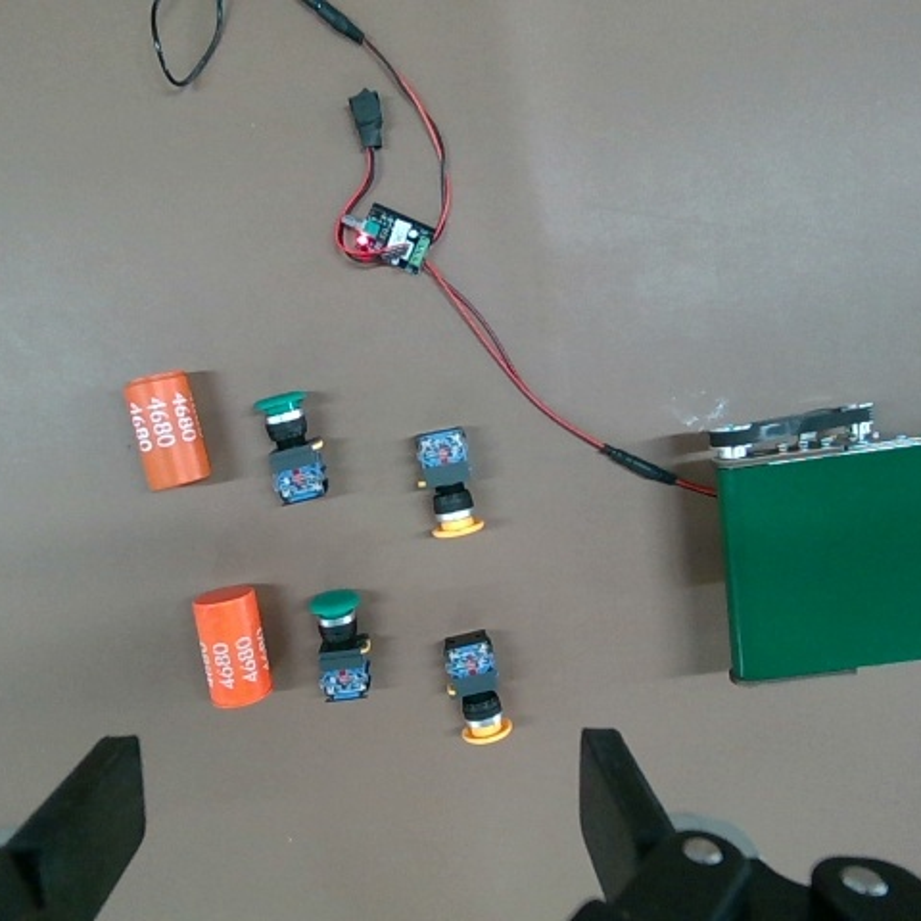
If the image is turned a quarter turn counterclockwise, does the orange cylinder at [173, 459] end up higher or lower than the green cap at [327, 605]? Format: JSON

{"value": "lower"}

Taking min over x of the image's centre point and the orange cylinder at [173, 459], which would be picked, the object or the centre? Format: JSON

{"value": "the object"}

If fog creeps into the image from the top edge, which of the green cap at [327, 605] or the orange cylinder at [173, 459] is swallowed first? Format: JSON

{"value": "the orange cylinder"}

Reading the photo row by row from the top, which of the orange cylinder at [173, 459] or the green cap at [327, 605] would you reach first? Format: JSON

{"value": "the orange cylinder"}

